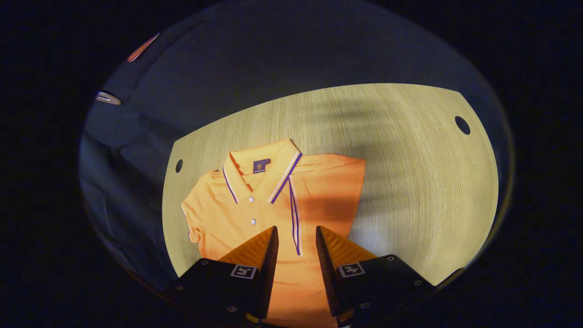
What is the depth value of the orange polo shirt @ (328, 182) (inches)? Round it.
Approx. 9 inches.

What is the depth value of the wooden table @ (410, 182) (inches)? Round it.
Approx. 7 inches.

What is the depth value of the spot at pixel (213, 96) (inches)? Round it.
Approx. 11 inches.

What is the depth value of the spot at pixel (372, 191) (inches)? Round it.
Approx. 8 inches.

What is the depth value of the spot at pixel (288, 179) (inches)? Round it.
Approx. 10 inches.

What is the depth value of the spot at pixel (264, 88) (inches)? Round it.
Approx. 11 inches.

